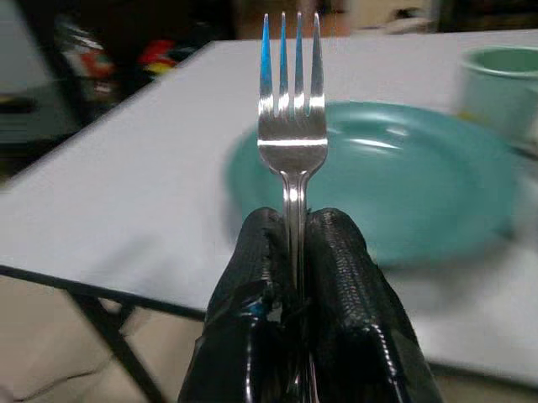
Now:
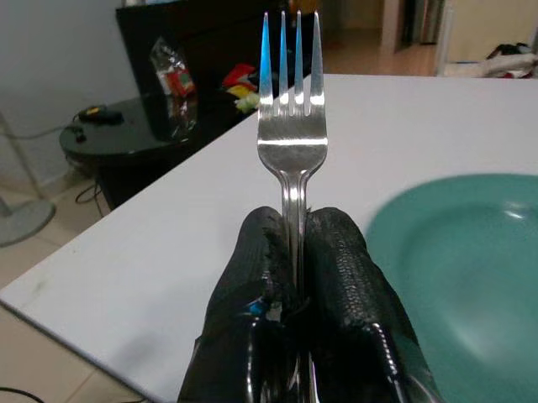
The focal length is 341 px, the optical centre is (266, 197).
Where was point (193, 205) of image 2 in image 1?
[106, 159]
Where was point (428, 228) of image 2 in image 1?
hidden
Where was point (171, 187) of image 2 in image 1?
[86, 149]
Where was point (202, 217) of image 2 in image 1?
[114, 167]
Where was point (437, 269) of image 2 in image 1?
hidden
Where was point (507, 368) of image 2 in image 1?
hidden
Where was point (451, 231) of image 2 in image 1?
hidden
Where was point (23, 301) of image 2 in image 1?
out of view
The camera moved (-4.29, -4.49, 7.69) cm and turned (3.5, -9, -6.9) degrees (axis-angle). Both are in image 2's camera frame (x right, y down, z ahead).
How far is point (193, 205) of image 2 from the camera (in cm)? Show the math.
Match in image 1: (106, 159)
Lens distortion: small
Corrected for the turn = (106, 159) rotated by (-3.5, 9, 6.9) degrees = (172, 167)
Parallax in y = 167 - 205 = -38 px
Pixels from centre = 167 - 197 = -30 px
Depth = (focal length * move down - pixels from centre * move ahead) / parallax = (341 * (-4.49) - (-30) * 7.69) / (-38) = (-1531.09 - (-230.7)) / (-38) = -1300.39 / (-38) = 34.2 cm
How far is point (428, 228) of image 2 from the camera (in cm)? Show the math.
Match in image 1: hidden, so can't triangulate
Depth ≈ 24.0 cm
